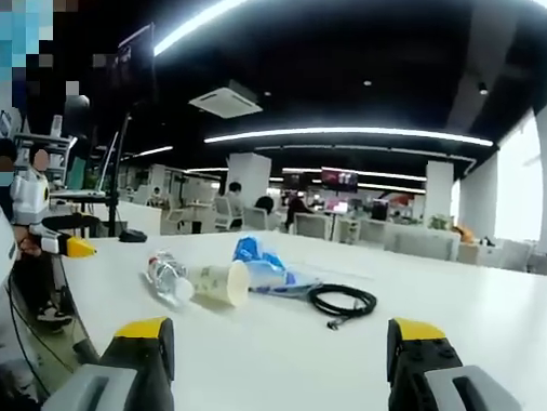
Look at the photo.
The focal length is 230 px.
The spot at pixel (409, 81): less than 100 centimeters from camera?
Nope

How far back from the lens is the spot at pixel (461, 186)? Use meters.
Around 4.000 meters.

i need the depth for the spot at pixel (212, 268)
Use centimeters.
It's about 34.1 centimeters away.

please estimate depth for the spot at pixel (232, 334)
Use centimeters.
About 25.8 centimeters.

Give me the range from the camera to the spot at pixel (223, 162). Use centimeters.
Roughly 505.2 centimeters.

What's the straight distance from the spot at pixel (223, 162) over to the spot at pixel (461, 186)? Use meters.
I'd say 5.546 meters.

